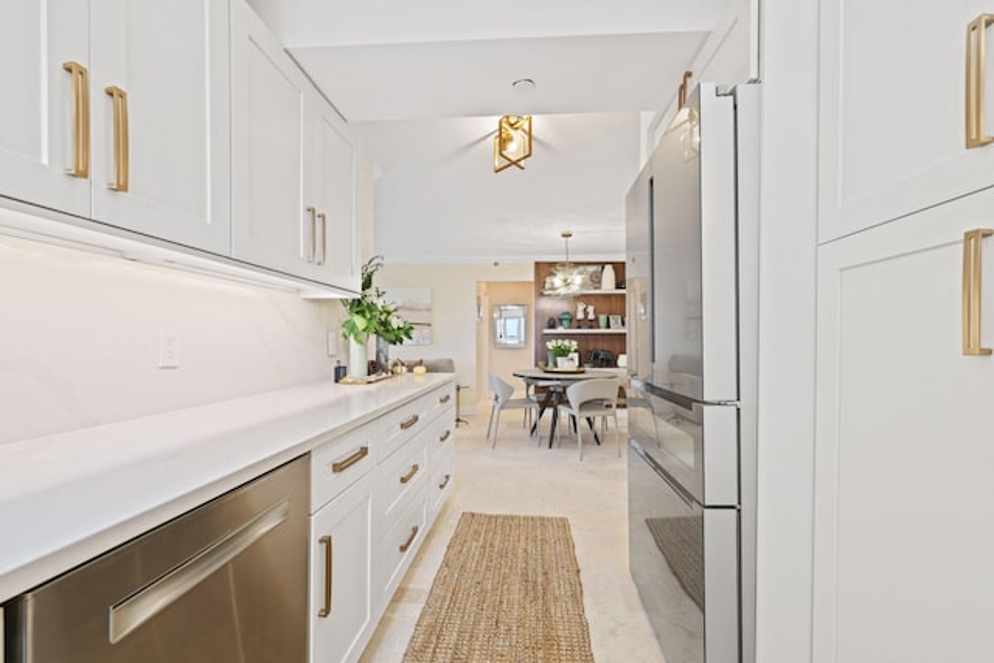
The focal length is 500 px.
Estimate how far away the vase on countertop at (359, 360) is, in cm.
279.3
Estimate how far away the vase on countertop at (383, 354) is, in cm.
338.3
